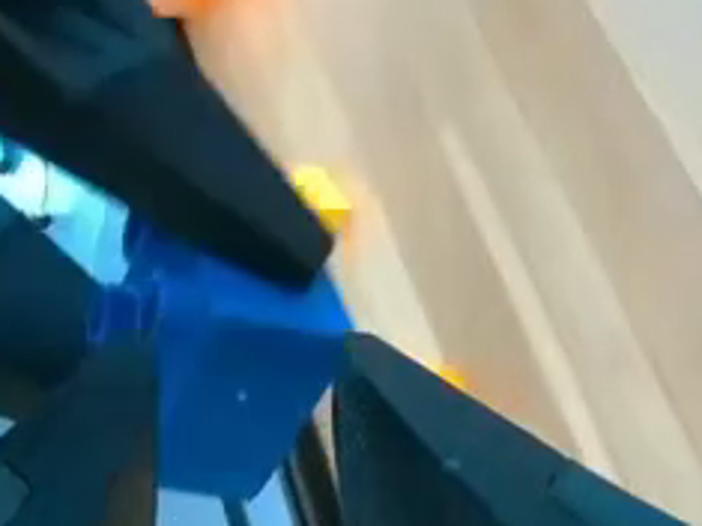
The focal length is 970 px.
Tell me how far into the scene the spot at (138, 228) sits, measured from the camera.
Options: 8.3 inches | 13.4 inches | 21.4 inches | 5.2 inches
5.2 inches
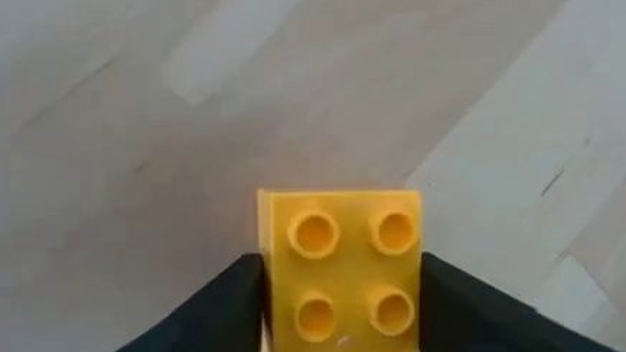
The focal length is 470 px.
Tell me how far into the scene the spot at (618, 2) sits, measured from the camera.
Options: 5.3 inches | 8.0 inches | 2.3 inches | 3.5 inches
5.3 inches
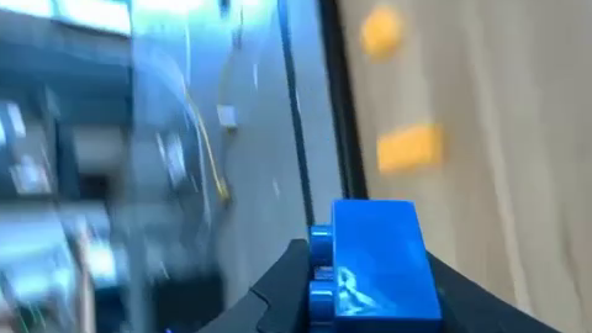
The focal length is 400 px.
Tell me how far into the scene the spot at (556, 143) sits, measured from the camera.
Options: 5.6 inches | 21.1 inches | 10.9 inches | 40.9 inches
10.9 inches
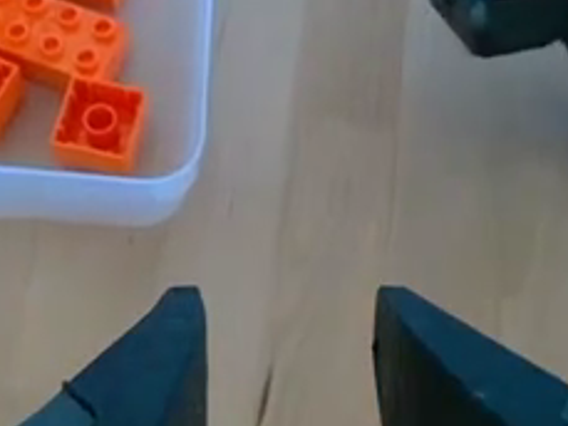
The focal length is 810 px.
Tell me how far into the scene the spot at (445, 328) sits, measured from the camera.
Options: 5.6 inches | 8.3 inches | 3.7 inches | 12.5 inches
3.7 inches
